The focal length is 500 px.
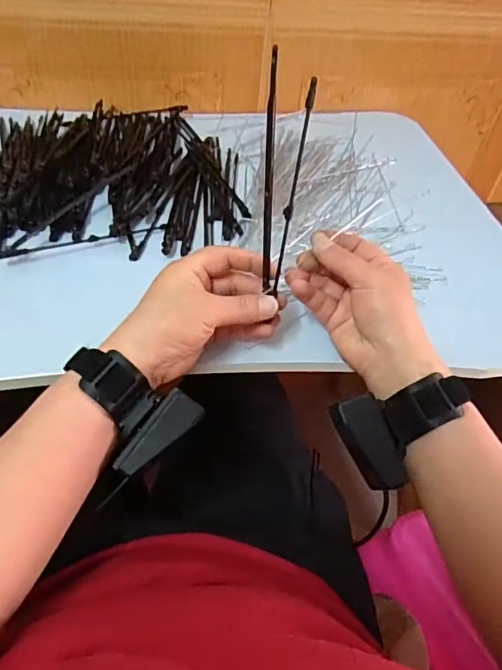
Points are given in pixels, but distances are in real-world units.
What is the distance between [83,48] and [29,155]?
20.3cm

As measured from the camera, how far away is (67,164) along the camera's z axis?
21.16 inches

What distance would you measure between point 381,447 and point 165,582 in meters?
0.177

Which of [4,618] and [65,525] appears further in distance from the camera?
[65,525]

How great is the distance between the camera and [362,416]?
36.1 centimetres

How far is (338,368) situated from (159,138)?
40.2cm

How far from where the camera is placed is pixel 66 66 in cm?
65.4

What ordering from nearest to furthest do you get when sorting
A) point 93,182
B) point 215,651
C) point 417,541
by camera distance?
point 215,651 → point 417,541 → point 93,182

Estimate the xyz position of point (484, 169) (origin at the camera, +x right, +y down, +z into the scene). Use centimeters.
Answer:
(39.9, -28.3, 85.3)

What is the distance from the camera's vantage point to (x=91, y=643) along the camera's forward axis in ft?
0.872

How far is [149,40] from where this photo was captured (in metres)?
0.656

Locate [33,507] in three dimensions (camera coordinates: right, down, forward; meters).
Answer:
(-0.133, 0.105, 0.305)

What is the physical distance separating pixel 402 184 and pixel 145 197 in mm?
316

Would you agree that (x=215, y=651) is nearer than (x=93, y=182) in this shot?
Yes

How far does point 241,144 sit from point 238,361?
1.212 ft

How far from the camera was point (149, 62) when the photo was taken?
67.0 cm

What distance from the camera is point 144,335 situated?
35.3 cm

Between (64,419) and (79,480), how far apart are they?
1.85 inches

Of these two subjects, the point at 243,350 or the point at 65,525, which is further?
the point at 243,350

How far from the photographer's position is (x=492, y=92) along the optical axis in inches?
30.41

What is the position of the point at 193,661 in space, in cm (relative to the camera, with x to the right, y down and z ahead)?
(-2.7, 15.3, 23.5)

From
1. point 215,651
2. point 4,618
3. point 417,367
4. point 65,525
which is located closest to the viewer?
point 215,651

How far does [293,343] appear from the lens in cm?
44.1
